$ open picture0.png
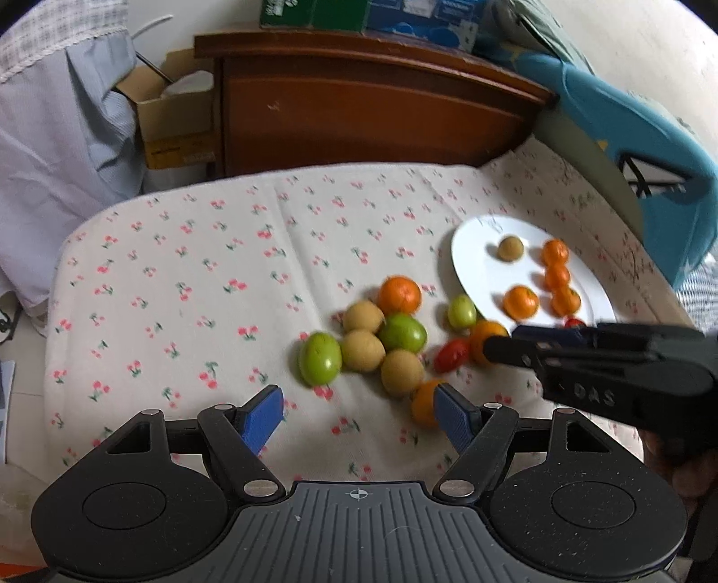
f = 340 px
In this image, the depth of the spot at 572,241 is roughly 37.6 cm.
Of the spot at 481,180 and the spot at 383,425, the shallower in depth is the spot at 383,425.
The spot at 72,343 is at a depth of 18.3 cm.
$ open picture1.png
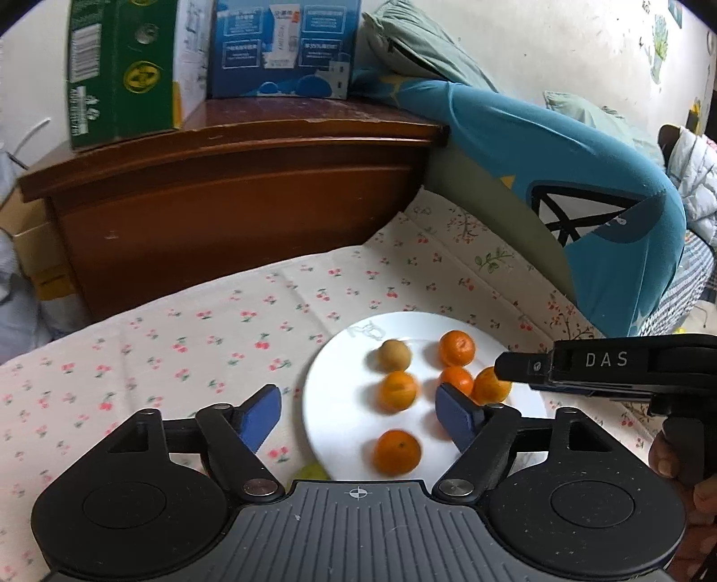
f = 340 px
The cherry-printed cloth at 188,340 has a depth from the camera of 27.8 cm.
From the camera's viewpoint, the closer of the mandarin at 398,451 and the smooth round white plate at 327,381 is the mandarin.
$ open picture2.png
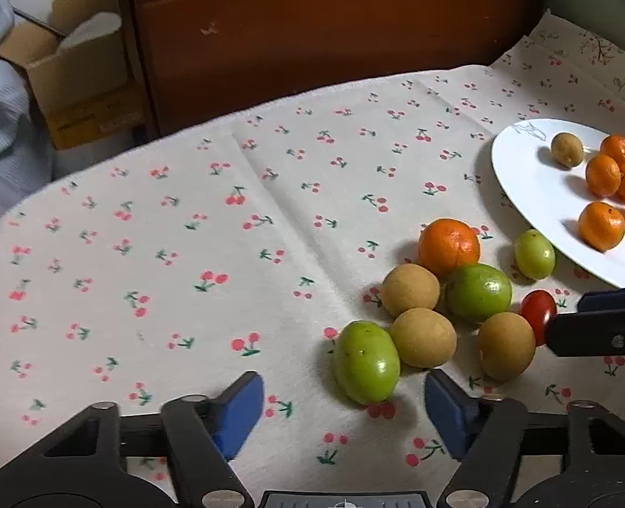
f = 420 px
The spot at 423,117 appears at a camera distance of 33.4 cm.
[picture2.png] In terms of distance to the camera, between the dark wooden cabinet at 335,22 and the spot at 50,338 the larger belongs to the dark wooden cabinet at 335,22.
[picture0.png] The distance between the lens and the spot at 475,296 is 27.1 cm.
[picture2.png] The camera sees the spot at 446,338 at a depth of 16.8 cm.
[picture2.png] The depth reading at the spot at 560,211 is 24.9 cm.
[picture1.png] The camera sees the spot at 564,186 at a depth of 25.1 cm.
